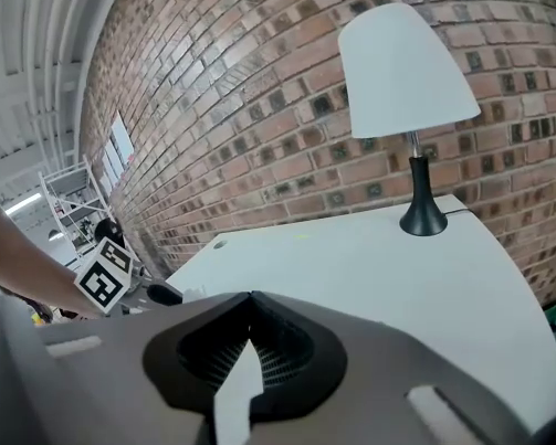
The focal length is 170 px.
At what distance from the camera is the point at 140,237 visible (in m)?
1.276

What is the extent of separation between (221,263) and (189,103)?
553mm

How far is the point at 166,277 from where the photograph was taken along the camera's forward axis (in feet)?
4.835

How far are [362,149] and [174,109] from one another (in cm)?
65.2

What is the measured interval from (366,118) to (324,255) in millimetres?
253

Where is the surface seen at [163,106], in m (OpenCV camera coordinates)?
(-0.449, -0.470, 0.480)

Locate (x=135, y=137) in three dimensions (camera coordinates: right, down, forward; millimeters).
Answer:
(-756, -459, 631)

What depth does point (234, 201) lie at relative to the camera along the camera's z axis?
587 millimetres

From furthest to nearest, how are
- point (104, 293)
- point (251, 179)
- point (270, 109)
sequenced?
point (251, 179) > point (270, 109) > point (104, 293)

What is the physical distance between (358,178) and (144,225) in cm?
146.6

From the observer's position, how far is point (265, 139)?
0.432 m

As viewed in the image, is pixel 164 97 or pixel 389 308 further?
pixel 164 97

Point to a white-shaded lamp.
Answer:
(405, 75)

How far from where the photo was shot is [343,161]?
393 millimetres

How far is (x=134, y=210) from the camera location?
1.054m

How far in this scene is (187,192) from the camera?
66.9 cm

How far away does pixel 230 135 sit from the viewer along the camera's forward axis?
1.505ft

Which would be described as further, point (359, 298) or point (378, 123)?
point (359, 298)
